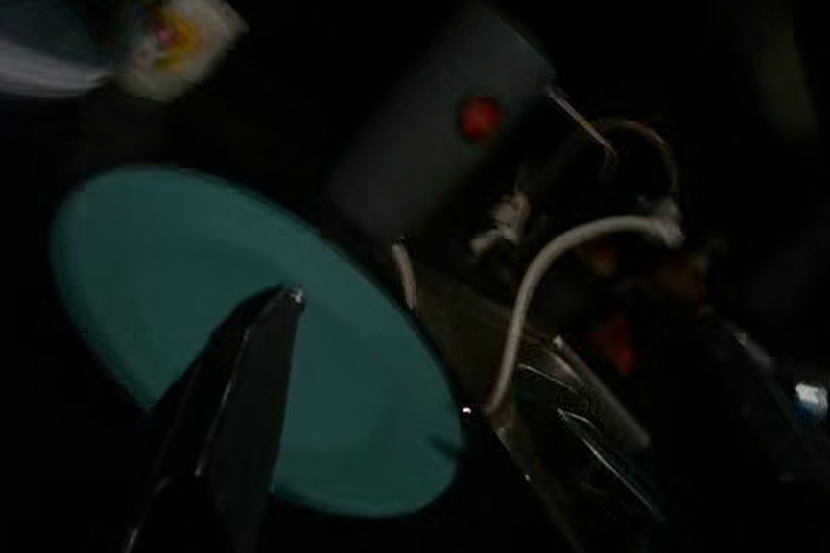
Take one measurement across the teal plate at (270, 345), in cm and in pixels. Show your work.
Actual span ≈ 21.4 cm
Edge pixels: (60, 208), (456, 467)
Span in the image = √((456 − 60)² + (467 − 208)²) = 473 px
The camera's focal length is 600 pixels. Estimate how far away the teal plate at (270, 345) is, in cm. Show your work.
Depth = focal length × actual span ÷ span in the image = 600 × 21.4 ÷ 473 = 27.1 cm
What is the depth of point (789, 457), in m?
0.065
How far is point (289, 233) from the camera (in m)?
0.383
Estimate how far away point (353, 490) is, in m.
0.241
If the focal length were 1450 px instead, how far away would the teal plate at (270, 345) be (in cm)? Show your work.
Depth = focal length × actual span ÷ span in the image = 1450 × 21.4 ÷ 473 = 65.6 cm
